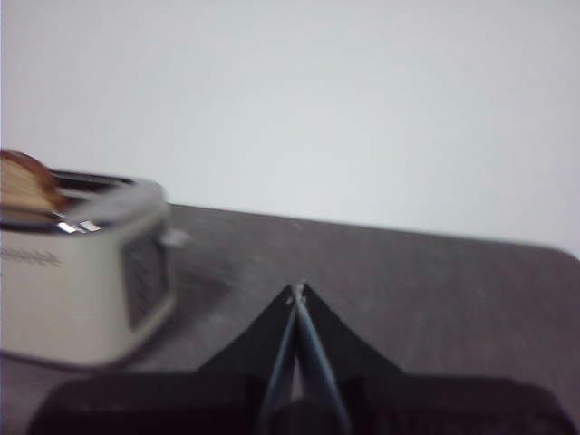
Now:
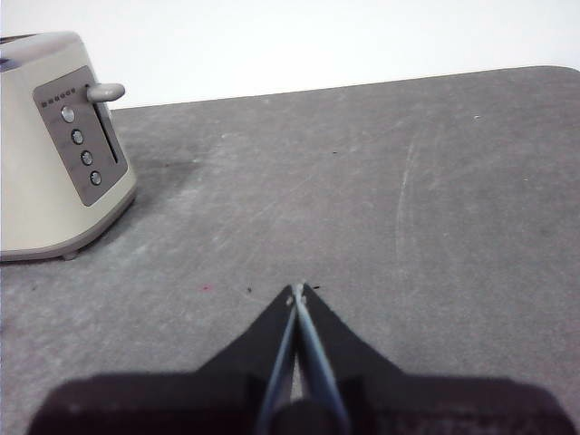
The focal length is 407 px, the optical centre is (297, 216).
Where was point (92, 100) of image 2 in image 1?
[162, 245]
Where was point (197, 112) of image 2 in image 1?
[235, 225]
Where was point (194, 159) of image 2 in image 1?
[226, 281]
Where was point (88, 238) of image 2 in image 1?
[124, 359]
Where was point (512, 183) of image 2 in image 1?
hidden
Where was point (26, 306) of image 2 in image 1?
hidden
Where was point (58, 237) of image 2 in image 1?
[101, 358]
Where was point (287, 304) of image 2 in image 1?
on the gripper
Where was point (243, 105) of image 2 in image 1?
[277, 226]
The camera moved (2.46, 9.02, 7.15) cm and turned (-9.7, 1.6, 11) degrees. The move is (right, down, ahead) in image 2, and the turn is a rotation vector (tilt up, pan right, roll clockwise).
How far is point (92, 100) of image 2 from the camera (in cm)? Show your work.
Same point in image 1: (162, 245)
Lens distortion: small
With the camera's turn undone = (162, 245) rotated by (9.7, -1.6, -11) degrees = (151, 203)
Disparity in y = 203 − 100 = 103 px
Pixels from centre = 203 − 216 = -13 px
Depth = (focal length × move down − pixels from centre × move ahead) ÷ disparity = (407 × 9.02 − (-13) × 7.15) ÷ 103 = (3671.14 − (-92.95)) ÷ 103 = 3764.09 ÷ 103 = 36.5 cm
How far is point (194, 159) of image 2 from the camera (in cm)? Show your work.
Same point in image 1: (226, 281)
Lens distortion: small
With the camera's turn undone = (226, 281) rotated by (9.7, -1.6, -11) degrees = (222, 225)
Disparity in y = 225 − 159 = 66 px
Pixels from centre = 225 − 216 = 9 px
Depth = (focal length × move down − pixels from centre × move ahead) ÷ disparity = (407 × 9.02 − 9 × 7.15) ÷ 66 = (3671.14 − 64.35) ÷ 66 = 3606.79 ÷ 66 = 54.6 cm
